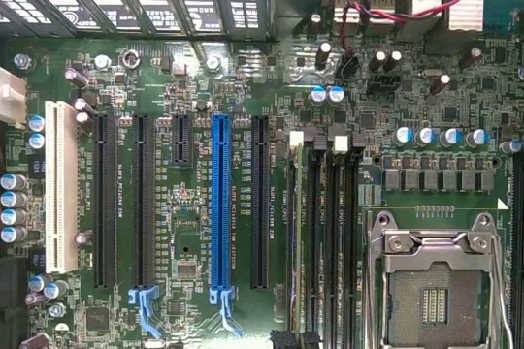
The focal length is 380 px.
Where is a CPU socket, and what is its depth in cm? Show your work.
Position in the image: (435, 316)
Endpoints: (364, 303), (505, 305)
Size in the image = √((505 − 364)² + (305 − 303)²) = 141 px
Real size ≈ 7.9 cm
Depth = focal length × real size / size in the image = 380 × 7.9 / 141 = 21.3 cm
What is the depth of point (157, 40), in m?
0.204
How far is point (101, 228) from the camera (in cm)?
20.1
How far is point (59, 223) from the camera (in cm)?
19.2
